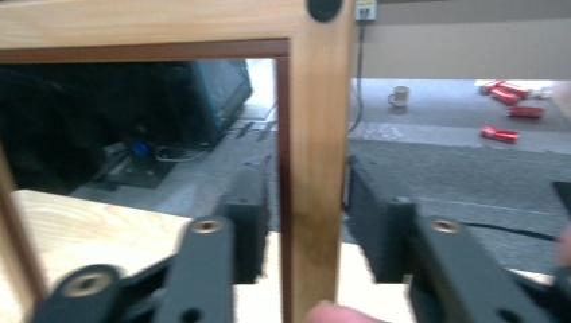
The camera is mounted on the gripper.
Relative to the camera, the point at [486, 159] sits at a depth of 4ft.
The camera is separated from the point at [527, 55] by 4ft.
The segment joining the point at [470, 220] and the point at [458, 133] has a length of 2ft.
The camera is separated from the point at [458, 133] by 5ft.
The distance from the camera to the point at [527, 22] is 4ft.
